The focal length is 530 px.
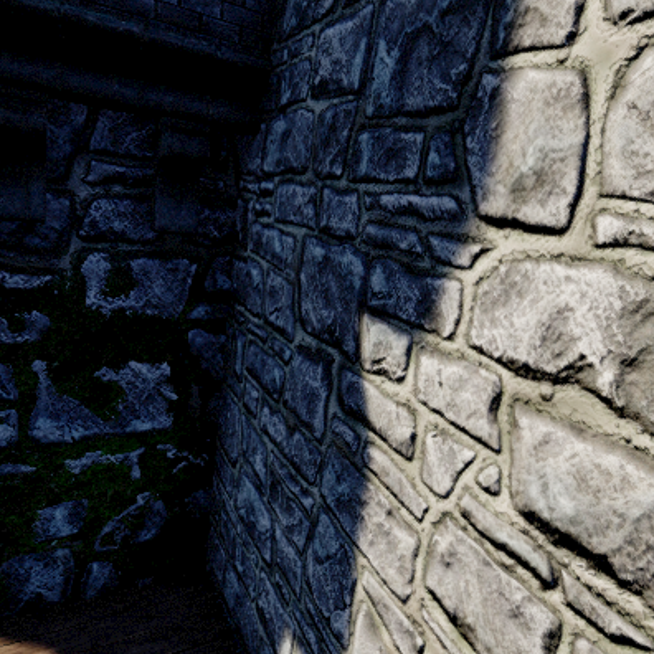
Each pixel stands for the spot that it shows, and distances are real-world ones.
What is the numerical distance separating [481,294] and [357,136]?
1.27 metres

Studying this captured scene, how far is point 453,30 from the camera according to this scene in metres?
2.01

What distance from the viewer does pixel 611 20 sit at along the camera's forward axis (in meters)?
1.38

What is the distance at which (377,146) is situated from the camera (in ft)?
8.30

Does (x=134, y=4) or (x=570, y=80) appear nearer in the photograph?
(x=570, y=80)

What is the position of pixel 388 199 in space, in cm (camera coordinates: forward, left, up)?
(244, -30, 61)

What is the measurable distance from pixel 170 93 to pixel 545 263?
10.2ft

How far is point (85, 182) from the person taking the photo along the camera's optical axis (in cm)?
408

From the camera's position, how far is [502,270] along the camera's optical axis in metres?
1.78

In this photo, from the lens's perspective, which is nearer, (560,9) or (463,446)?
(560,9)

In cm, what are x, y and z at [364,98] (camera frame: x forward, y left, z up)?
(264, -20, 117)

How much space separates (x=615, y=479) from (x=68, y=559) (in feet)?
15.6

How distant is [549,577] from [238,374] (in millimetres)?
3243

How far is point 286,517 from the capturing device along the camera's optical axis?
3.58m

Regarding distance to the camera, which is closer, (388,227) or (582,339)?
(582,339)

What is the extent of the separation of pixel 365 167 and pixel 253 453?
2.45 m

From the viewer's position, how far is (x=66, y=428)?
14.9 feet

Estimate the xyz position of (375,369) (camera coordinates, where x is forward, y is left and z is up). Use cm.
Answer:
(256, -25, -20)

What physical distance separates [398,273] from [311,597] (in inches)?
81.5

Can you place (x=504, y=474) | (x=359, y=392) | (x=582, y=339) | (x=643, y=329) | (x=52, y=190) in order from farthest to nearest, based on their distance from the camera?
(x=52, y=190) → (x=359, y=392) → (x=504, y=474) → (x=582, y=339) → (x=643, y=329)

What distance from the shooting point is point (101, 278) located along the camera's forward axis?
4.31 meters

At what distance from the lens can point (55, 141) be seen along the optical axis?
3932 mm

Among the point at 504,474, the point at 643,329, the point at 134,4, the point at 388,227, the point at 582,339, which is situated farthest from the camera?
the point at 134,4
